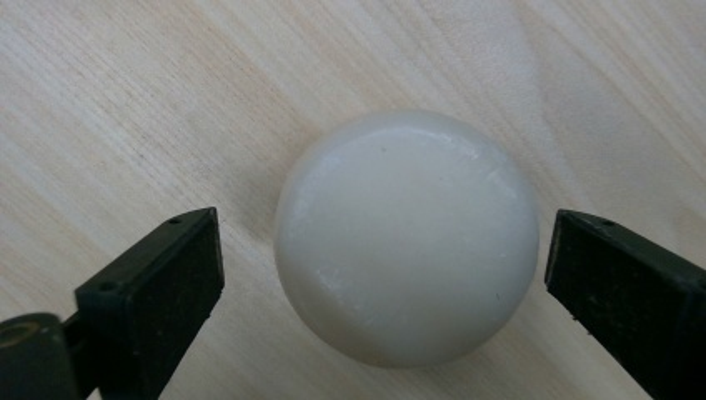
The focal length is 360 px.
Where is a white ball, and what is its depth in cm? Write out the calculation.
Pixel: (405, 237)
Edges: (275, 239), (536, 239)
Size in the image = 536 - 275 = 261 px
Physical size ≈ 6.2 cm
Depth = focal length × physical size / size in the image = 360 × 6.2 / 261 = 8.6 cm
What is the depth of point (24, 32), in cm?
11.2
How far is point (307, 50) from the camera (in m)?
0.11
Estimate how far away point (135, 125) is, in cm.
11.7
